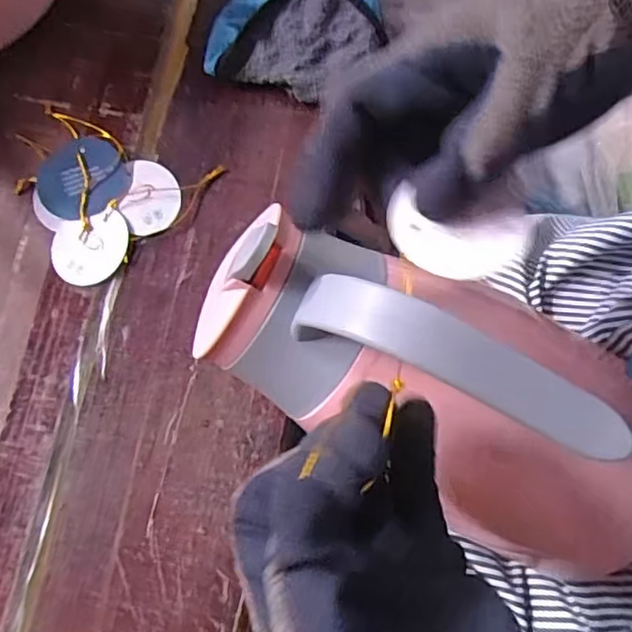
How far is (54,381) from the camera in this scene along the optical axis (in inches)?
14.66

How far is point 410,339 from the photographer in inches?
9.01

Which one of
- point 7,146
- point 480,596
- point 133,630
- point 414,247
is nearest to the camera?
point 480,596

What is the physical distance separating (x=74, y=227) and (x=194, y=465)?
0.567 feet

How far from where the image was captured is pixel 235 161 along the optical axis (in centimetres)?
40.9

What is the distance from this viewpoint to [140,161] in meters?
0.407

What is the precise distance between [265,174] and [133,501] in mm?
221

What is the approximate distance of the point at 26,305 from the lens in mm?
386

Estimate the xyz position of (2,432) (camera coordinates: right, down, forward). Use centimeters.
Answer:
(-19.0, 7.0, 36.6)

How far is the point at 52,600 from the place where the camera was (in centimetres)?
34.1

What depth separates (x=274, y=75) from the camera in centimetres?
40.4

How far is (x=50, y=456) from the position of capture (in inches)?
14.14

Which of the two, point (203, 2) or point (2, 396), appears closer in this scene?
point (2, 396)

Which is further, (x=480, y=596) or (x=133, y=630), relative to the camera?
(x=133, y=630)

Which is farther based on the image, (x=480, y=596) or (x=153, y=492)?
(x=153, y=492)

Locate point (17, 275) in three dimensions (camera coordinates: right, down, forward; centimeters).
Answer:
(-19.4, -2.6, 39.3)

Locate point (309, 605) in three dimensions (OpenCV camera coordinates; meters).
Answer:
(-0.002, 0.082, 0.171)

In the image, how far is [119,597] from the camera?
33.9 cm

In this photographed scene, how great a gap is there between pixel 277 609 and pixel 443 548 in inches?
3.37

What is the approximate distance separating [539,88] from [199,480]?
0.883 ft

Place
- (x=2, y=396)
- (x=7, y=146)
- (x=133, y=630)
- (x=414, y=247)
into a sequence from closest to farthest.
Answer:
1. (x=414, y=247)
2. (x=133, y=630)
3. (x=2, y=396)
4. (x=7, y=146)

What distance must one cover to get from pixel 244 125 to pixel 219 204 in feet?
0.196

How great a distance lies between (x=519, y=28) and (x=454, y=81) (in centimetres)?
2.9
